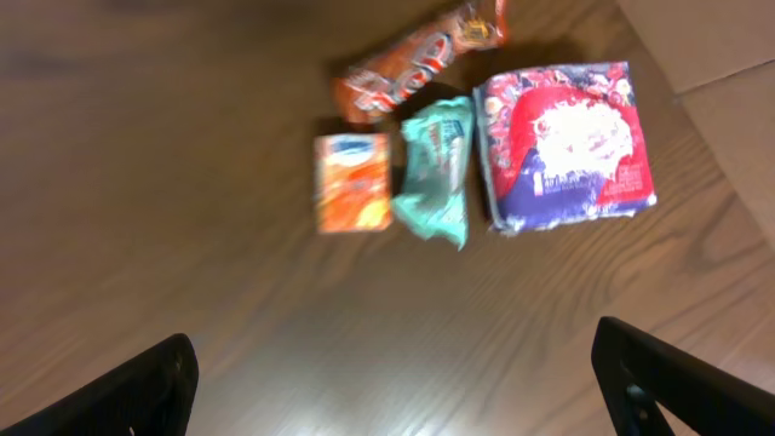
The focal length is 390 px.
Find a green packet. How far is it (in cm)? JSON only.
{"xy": [429, 206], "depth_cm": 29.4}
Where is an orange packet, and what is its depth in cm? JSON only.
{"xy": [354, 155], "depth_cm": 29.9}
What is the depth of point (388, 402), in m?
0.329
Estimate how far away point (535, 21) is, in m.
0.364
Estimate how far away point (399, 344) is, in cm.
33.2
